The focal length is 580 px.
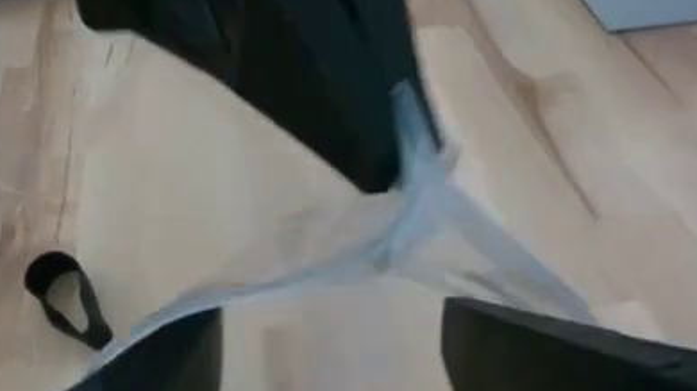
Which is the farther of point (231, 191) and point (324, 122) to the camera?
point (231, 191)

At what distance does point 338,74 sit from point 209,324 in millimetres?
45

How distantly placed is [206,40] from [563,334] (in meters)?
0.079

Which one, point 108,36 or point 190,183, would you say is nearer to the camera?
point 190,183

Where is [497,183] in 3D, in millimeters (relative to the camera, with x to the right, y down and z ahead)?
(79, -6, 324)

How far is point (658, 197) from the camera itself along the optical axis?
32.0 centimetres

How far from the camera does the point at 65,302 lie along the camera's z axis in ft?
0.885

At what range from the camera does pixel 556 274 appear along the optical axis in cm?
28.9

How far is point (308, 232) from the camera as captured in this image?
0.985 feet

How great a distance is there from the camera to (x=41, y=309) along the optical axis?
10.53 inches

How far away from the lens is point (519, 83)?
1.234 ft

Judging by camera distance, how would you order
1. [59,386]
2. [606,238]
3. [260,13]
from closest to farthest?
[260,13], [59,386], [606,238]

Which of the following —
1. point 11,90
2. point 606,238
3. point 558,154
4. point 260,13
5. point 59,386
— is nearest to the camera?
point 260,13

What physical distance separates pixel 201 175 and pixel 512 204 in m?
0.169

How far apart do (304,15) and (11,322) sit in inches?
9.85

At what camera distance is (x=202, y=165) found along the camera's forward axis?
0.329 m

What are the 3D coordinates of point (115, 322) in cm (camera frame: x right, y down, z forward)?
(-11.2, 6.1, 26.5)

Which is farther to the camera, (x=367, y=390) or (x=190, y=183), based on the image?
(x=190, y=183)

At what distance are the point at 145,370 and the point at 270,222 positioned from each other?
9.12 inches

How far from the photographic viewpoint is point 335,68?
0.287 ft

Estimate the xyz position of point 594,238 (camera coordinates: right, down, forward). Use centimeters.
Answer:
(12.0, 2.2, 30.2)

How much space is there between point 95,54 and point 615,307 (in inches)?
13.98

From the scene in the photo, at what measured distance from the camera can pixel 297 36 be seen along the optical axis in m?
0.088
